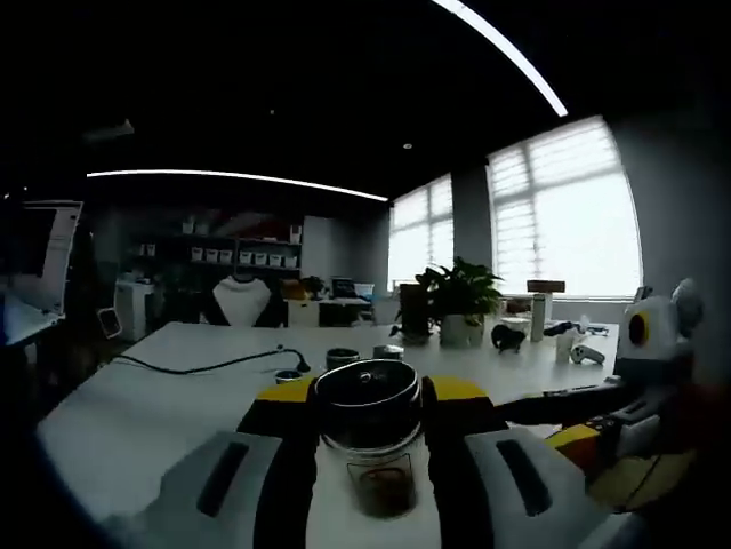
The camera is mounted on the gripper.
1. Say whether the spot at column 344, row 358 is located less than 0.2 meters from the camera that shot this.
no
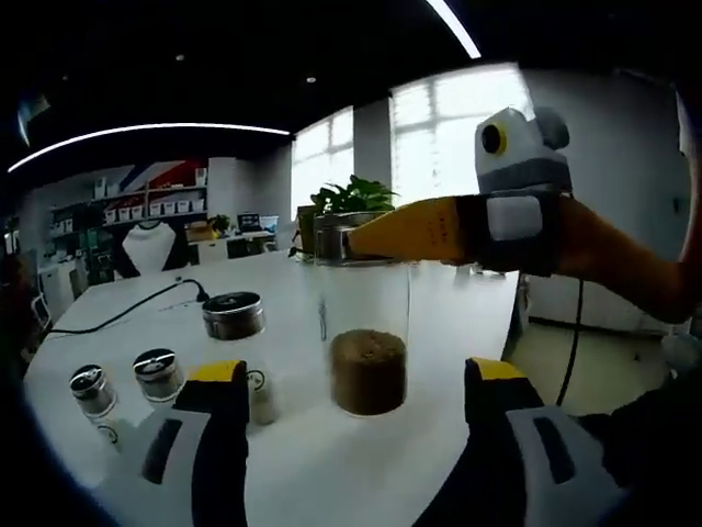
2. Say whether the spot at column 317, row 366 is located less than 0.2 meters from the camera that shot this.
no
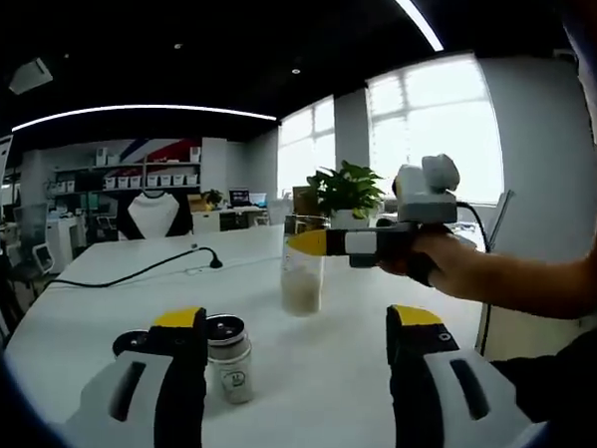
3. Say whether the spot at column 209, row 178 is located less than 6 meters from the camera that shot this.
yes
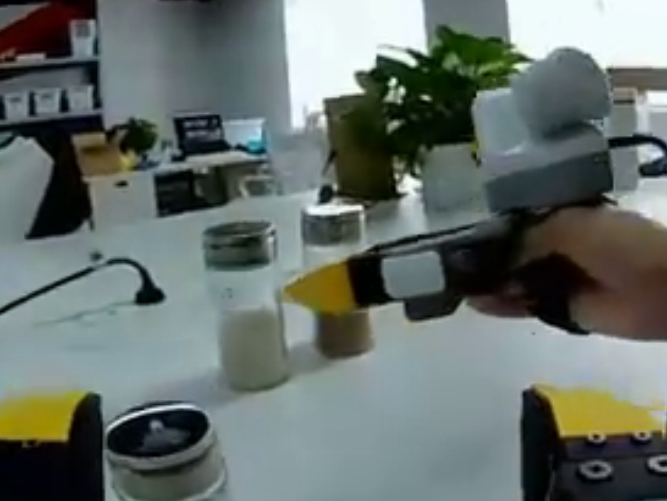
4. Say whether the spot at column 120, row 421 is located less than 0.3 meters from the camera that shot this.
yes
